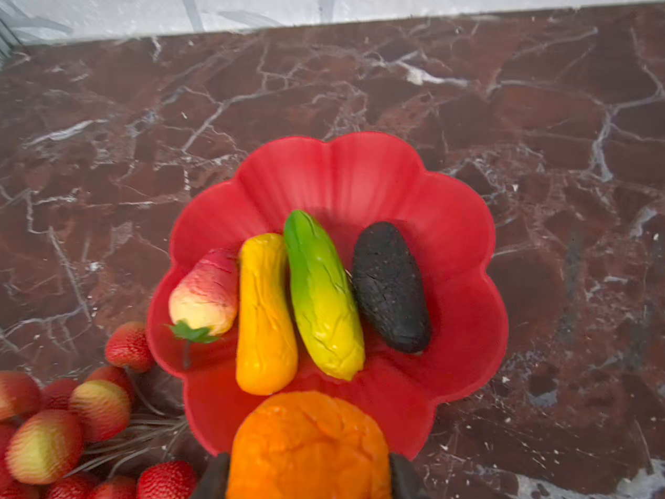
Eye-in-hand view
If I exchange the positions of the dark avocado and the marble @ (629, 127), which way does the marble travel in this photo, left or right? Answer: left
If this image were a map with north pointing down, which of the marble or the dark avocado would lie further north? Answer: the dark avocado
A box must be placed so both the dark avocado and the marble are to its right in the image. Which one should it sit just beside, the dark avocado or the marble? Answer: the dark avocado
